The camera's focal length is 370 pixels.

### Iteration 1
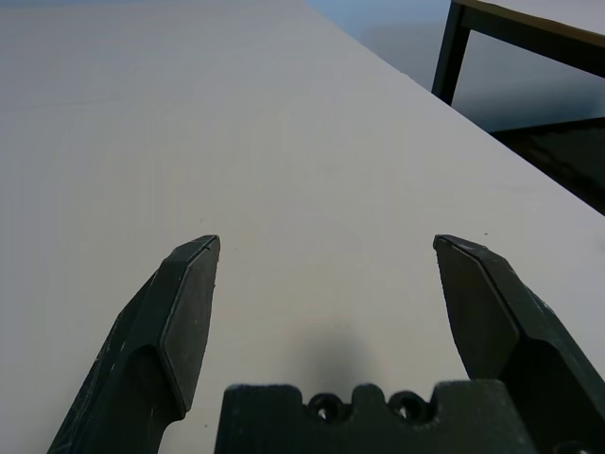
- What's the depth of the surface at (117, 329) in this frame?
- Around 7.7 cm
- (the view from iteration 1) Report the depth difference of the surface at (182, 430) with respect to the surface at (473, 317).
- Around 5.0 cm

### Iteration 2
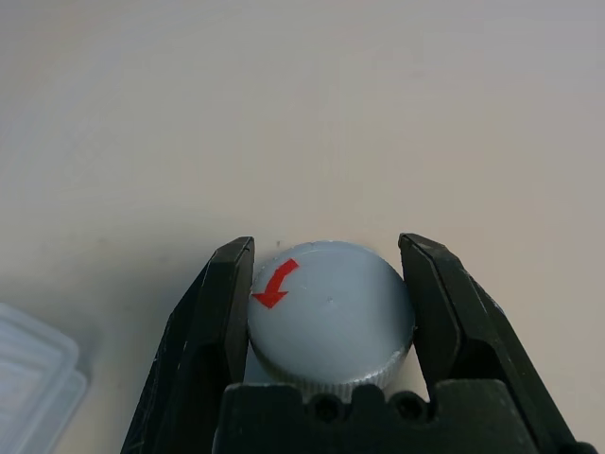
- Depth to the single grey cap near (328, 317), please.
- Around 10.2 cm
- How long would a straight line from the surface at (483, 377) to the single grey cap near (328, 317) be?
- Around 4.0 cm
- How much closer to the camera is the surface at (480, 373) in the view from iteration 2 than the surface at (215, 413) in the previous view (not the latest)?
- 7.5 cm
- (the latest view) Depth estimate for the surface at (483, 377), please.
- Around 7.6 cm
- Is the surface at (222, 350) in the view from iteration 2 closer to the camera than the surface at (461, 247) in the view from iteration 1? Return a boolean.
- True
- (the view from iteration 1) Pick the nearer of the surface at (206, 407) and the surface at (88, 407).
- The surface at (88, 407)
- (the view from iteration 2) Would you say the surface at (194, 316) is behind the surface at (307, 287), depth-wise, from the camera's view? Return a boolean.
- False
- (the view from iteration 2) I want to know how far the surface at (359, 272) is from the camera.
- Around 11.1 cm
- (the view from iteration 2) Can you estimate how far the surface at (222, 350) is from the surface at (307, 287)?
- Around 3.7 cm
